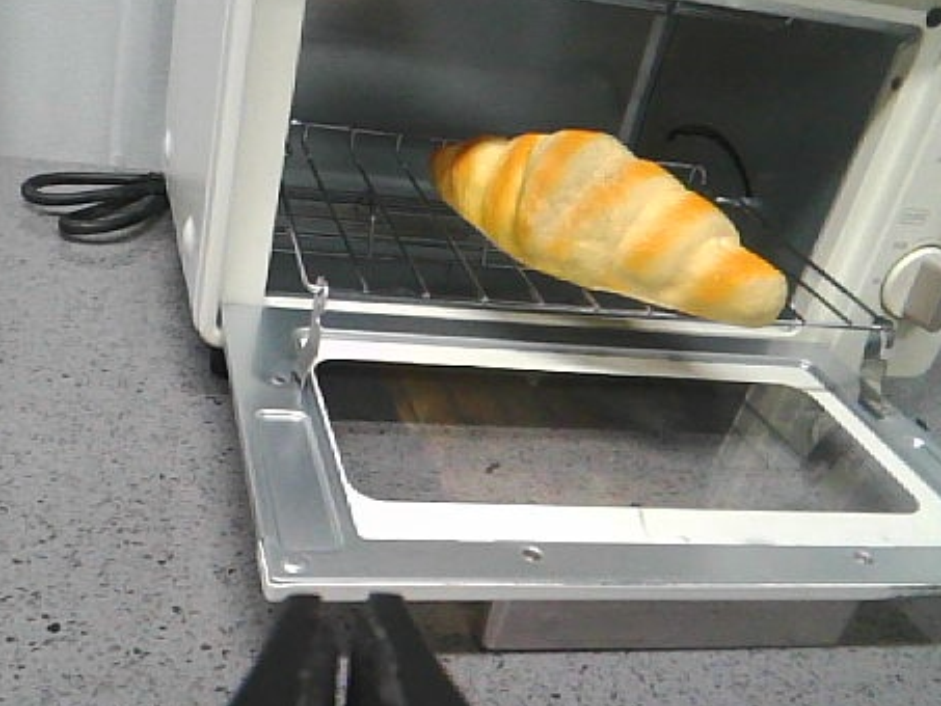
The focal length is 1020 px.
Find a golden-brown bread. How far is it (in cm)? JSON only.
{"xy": [588, 212], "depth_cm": 38.6}
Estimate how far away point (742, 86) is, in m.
0.533
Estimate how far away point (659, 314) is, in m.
0.455
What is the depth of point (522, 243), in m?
0.398
